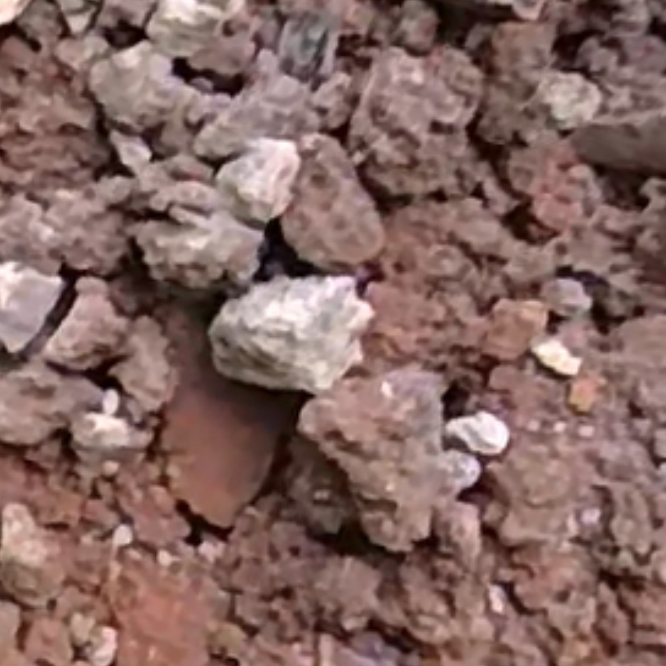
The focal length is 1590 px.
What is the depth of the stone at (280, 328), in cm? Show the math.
Edges: (207, 329), (367, 328)
Physical size ≈ 4.3 cm
Size in pixels = √((367 − 207)² + (329 − 328)²) = 160 px
Depth = focal length × physical size / size in pixels = 1590 × 4.3 / 160 = 42.7 cm
